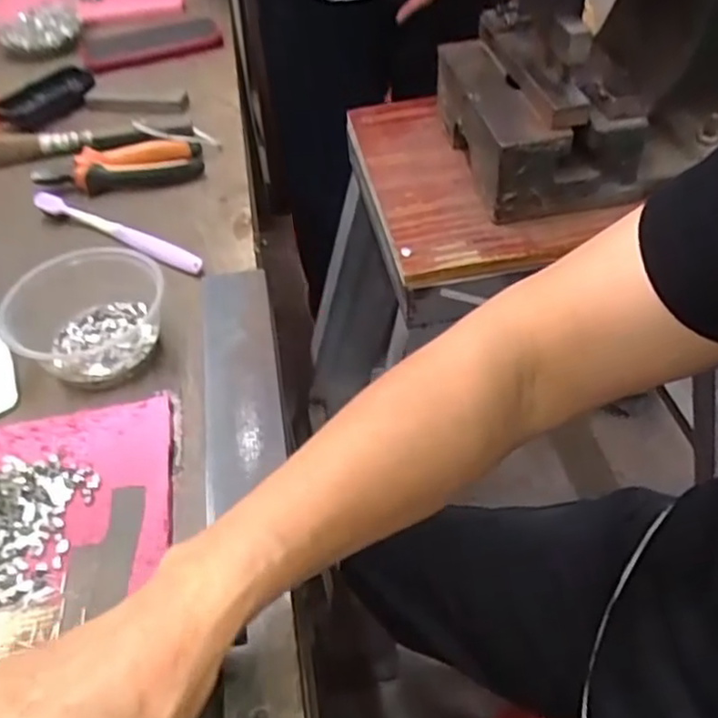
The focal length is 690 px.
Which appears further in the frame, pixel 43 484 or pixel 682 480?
pixel 682 480

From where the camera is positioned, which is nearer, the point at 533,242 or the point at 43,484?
the point at 43,484

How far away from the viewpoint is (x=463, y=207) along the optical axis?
0.639 meters

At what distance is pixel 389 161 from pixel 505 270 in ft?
0.606

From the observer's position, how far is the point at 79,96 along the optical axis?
0.732 metres

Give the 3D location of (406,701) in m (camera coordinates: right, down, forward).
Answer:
(0.067, 0.487, 0.977)

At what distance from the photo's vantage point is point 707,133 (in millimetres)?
610

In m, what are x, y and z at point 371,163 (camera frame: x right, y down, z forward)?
(0.013, -0.201, 0.707)

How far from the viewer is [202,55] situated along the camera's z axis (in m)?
0.821

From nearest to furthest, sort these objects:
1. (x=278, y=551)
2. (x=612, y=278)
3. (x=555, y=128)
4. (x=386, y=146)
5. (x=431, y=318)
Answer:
1. (x=278, y=551)
2. (x=612, y=278)
3. (x=555, y=128)
4. (x=431, y=318)
5. (x=386, y=146)

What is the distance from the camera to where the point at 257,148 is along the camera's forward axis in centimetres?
168.7

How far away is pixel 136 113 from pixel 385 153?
275 millimetres

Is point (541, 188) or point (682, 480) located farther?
point (682, 480)

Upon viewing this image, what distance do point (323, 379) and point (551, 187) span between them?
1.903 feet

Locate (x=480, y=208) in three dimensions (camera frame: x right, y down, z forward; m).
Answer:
(0.113, -0.139, 0.637)

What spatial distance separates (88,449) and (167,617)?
7.31 inches

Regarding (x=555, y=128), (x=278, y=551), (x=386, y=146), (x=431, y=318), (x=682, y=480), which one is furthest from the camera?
(x=682, y=480)

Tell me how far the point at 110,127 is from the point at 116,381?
0.414 m

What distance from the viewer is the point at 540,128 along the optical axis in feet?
1.863

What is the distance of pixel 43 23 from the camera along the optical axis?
796 mm

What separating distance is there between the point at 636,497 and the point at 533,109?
1.110ft

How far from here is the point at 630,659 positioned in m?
0.398

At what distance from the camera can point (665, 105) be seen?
60.9 cm
